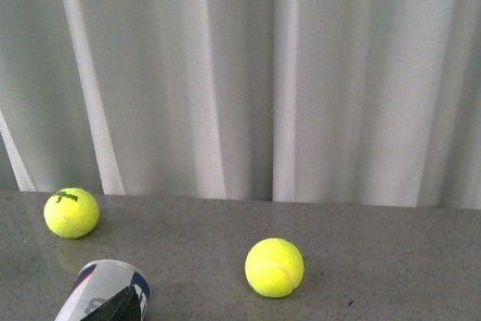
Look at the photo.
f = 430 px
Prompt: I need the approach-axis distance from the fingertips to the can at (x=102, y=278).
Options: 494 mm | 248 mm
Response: 248 mm

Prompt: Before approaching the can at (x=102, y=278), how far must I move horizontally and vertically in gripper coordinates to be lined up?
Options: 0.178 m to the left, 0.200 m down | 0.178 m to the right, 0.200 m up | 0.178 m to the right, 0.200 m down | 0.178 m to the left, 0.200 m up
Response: 0.178 m to the left, 0.200 m down

